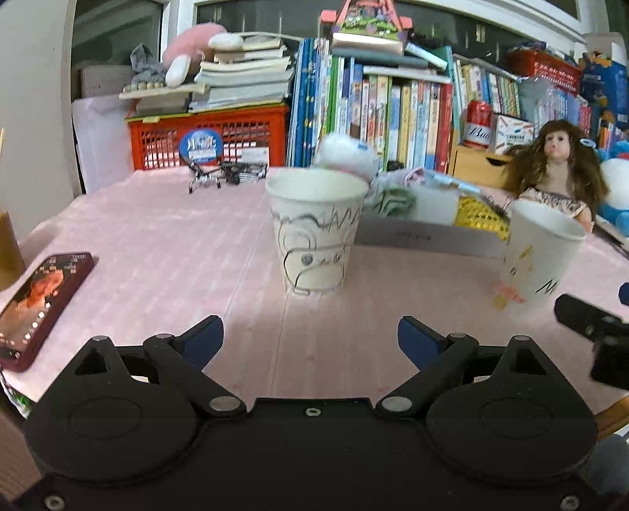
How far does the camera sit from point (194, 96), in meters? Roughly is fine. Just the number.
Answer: 0.51
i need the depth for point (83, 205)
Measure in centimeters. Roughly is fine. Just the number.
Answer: 40
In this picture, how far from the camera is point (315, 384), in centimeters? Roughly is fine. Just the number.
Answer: 16
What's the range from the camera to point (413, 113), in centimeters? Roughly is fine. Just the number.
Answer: 58
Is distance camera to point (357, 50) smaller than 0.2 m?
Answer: No.
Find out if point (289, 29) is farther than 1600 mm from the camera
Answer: No.
